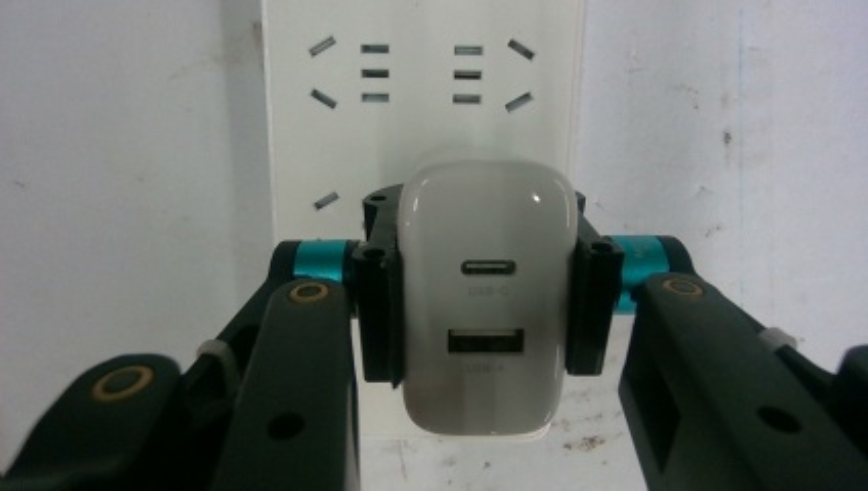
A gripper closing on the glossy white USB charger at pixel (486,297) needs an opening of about 0.03 meters.
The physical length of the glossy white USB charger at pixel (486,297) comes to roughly 0.06 meters.
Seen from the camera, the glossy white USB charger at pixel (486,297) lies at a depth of 0.08 meters.
